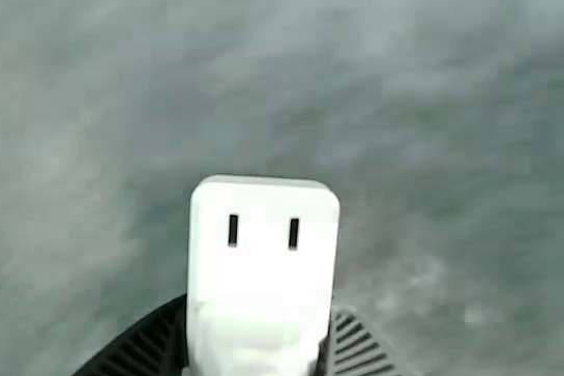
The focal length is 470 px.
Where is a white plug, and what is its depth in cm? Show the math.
Position in the image: (264, 233)
Edge pixels: (187, 316), (328, 321)
Size in pixels = √((328 - 187)² + (321 - 316)²) = 141 px
Real size ≈ 3.2 cm
Distance = focal length × real size / size in pixels = 470 × 3.2 / 141 = 10.7 cm
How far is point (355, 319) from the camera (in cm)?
11.1
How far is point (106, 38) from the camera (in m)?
0.103
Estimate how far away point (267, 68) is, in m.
0.103
